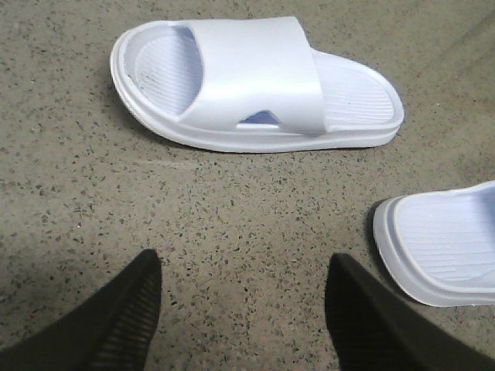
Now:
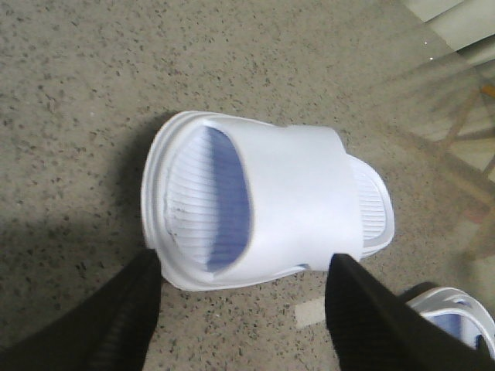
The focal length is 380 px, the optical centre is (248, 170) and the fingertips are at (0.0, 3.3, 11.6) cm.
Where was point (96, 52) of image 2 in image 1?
out of view
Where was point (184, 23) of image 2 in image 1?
out of view
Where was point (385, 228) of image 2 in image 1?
[393, 116]
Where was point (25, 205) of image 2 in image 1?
[37, 82]
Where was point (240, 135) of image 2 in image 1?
[196, 24]
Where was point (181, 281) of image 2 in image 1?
[153, 122]
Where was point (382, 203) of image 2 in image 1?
[389, 98]
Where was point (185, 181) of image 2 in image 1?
[155, 62]
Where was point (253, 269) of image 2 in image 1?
[212, 109]
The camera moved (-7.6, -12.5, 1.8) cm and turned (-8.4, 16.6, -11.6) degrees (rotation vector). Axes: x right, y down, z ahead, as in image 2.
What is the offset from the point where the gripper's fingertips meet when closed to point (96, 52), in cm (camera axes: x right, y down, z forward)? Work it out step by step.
Match in image 1: out of view, so can't triangulate
Depth by eye ≈ 19.3 cm
Right of the camera ≈ -7.6 cm
Down from the camera ≈ -5.9 cm
From the fingertips = (right, down, depth) − fingertips = (-7.6, -5.9, 19.3) − (0.0, 3.3, 11.6) = (-7.6, -9.2, 7.7) cm
Is that point where the fingertips would close? no
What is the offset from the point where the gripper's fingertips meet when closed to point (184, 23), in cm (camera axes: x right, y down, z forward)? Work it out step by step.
Match in image 1: out of view, so can't triangulate
Depth by eye ≈ 24.2 cm
Right of the camera = (x − centre x) × depth ÷ focal length = (184 − 248) × 24.2 ÷ 380 = -4.1 cm
Down from the camera = (y − centre y) × depth ÷ focal length = (23 − 170) × 24.2 ÷ 380 = -9.4 cm
From the fingertips = (right, down, depth) − fingertips = (-4.1, -9.4, 24.2) − (0.0, 3.3, 11.6) = (-4.1, -12.7, 12.6) cm
Is that point where the fingertips would close? no
